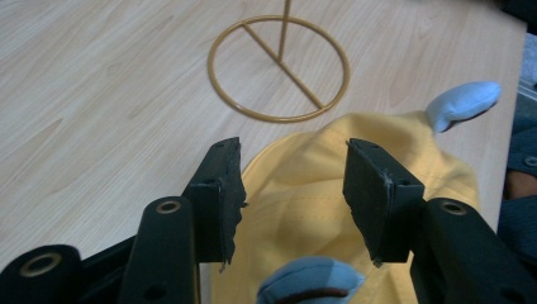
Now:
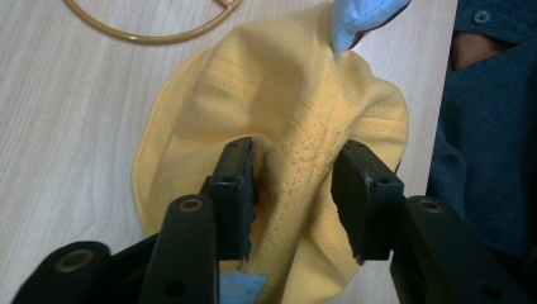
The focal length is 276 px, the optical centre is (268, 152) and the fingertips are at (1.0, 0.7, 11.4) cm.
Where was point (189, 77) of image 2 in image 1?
[287, 146]
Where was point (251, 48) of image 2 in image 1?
[359, 127]
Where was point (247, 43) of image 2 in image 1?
[357, 123]
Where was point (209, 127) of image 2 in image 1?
[312, 174]
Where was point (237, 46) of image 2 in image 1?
[347, 124]
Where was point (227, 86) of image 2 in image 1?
[335, 148]
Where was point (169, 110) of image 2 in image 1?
[265, 166]
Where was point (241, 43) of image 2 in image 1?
[351, 123]
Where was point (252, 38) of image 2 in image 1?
[363, 119]
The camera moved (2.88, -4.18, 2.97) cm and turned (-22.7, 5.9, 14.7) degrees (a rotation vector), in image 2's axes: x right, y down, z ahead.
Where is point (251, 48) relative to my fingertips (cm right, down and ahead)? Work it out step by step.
Same point in image 1: (359, 127)
Lens distortion: small
With the camera's turn undone = (359, 127) rotated by (22.7, -5.9, -14.7) degrees = (313, -13)
Shift in x = 313 - 251 = 62 px
Pixels from centre = 313 - 268 = 45 px
Depth = (focal length * move right - pixels from centre * move ahead) / shift = (276 * 2.88 - 45 * 2.97) / 62 = (794.88 - 133.65) / 62 = 661.23 / 62 = 10.7 cm
Right of the camera = (x - centre x) * depth / focal length = (251 - 268) * 10.7 / 276 = -0.7 cm
Down from the camera = (y - centre y) * depth / focal length = (48 - 152) * 10.7 / 276 = -4.0 cm
From the fingertips = (right, down, depth) - fingertips = (-0.7, -4.0, 10.7) - (1.0, 0.7, 11.4) = (-1.7, -4.7, -0.7) cm
Between the fingers? no
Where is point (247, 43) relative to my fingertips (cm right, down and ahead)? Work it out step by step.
Same point in image 1: (357, 123)
Lens distortion: small
With the camera's turn undone = (357, 123) rotated by (22.7, -5.9, -14.7) degrees = (311, -17)
Shift in x = 311 - 247 = 64 px
Pixels from centre = 311 - 268 = 43 px
Depth = (focal length * move right - pixels from centre * move ahead) / shift = (276 * 2.88 - 43 * 2.97) / 64 = (794.88 - 127.71) / 64 = 667.17 / 64 = 10.4 cm
Right of the camera = (x - centre x) * depth / focal length = (247 - 268) * 10.4 / 276 = -0.8 cm
Down from the camera = (y - centre y) * depth / focal length = (43 - 152) * 10.4 / 276 = -4.1 cm
From the fingertips = (right, down, depth) - fingertips = (-0.8, -4.1, 10.4) - (1.0, 0.7, 11.4) = (-1.8, -4.8, -1.0) cm
Between the fingers? no
